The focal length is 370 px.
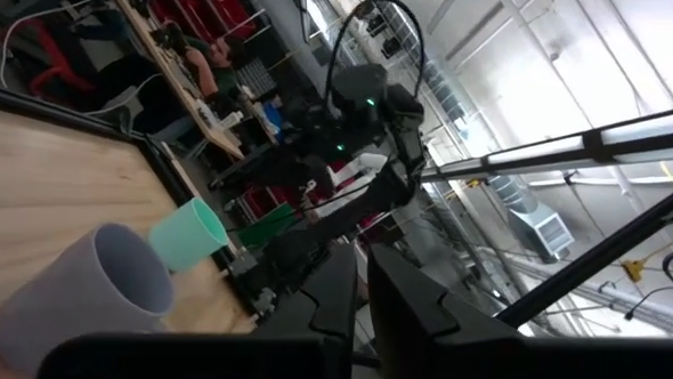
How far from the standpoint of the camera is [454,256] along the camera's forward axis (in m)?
4.405

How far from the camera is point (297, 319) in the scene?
0.204 feet

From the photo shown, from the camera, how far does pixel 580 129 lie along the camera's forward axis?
97.57 inches

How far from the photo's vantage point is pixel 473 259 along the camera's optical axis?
437.2cm

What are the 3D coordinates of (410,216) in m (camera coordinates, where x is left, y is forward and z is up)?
(-0.866, 4.386, -0.320)

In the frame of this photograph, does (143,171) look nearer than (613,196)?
Yes

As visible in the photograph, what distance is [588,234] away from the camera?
9.995 ft

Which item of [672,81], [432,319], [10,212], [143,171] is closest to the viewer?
[432,319]

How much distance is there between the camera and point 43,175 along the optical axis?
0.412 meters

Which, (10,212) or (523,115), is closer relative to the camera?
(10,212)

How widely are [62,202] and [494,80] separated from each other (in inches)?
126.55

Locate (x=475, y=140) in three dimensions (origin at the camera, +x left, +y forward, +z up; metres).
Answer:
(-1.268, 3.420, 0.443)

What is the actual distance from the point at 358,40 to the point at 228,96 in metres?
2.201

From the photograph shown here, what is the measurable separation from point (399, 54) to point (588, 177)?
2097 millimetres

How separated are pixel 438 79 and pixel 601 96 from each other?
58.45 inches

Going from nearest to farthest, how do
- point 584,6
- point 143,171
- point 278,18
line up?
point 143,171, point 584,6, point 278,18

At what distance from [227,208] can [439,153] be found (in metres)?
2.269

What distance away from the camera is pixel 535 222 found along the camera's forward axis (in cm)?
320.6

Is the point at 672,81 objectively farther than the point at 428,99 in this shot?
No

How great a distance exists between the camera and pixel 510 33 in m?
2.640

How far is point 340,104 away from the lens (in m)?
0.507

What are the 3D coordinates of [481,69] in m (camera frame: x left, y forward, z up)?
(-1.209, 3.114, 1.001)

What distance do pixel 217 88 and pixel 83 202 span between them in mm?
1972
